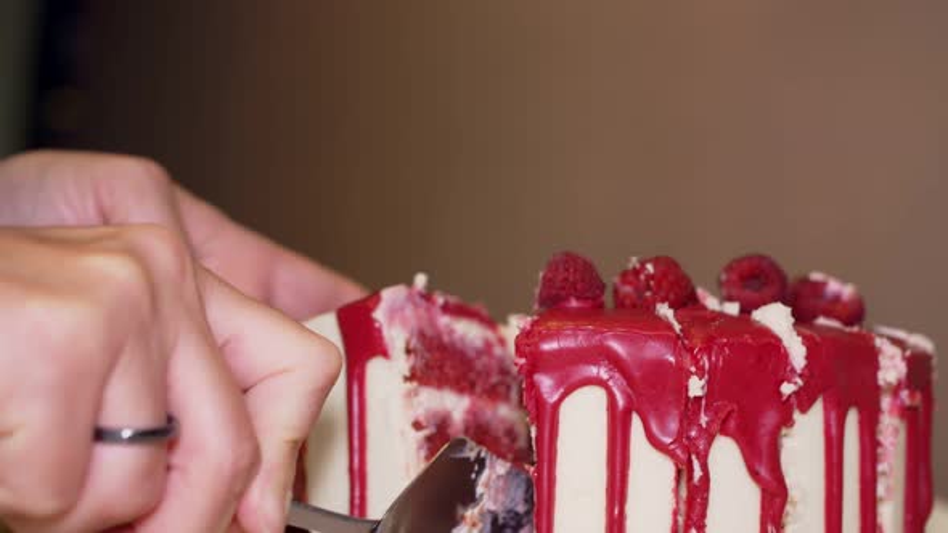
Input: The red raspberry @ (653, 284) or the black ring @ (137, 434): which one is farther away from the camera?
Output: red raspberry
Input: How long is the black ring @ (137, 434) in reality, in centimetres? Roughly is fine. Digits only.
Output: 2
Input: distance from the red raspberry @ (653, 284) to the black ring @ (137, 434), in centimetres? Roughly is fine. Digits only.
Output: 17
